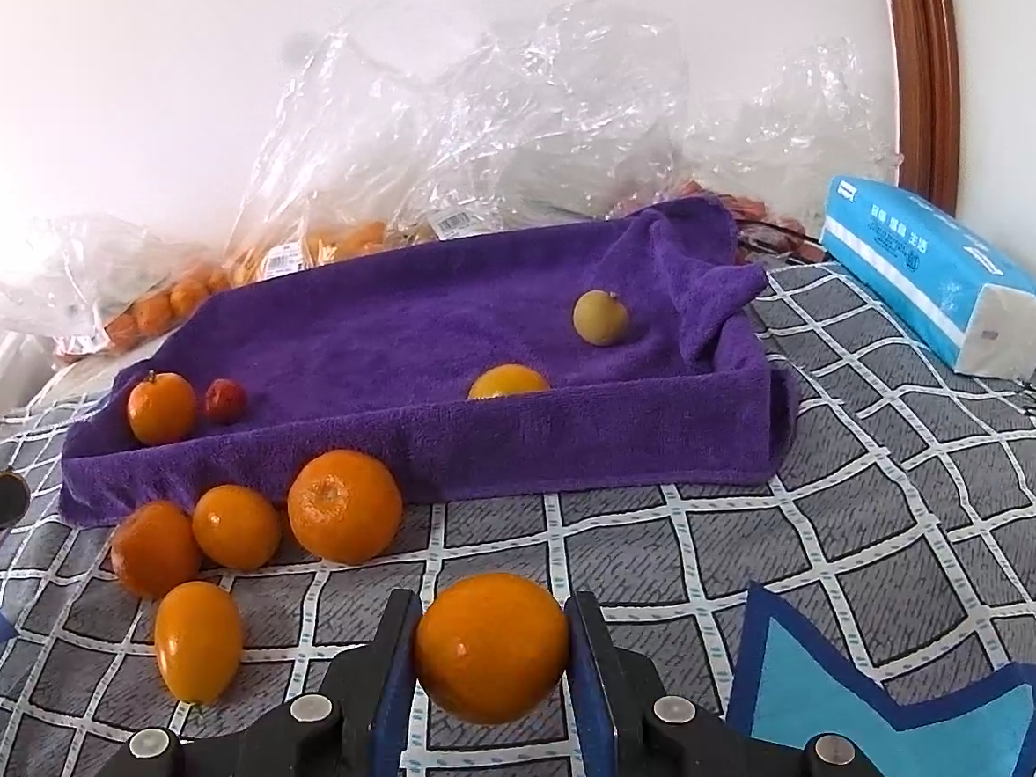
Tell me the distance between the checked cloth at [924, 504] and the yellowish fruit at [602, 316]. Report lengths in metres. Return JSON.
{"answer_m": 0.17}
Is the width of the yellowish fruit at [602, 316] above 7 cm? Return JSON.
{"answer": false}
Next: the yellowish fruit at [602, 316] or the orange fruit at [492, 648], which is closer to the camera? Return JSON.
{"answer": "orange fruit"}
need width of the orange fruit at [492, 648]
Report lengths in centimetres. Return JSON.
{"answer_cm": 3}
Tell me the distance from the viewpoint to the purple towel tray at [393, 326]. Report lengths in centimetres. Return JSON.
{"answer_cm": 33}
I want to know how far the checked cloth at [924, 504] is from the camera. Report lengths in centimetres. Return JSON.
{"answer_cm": 14}
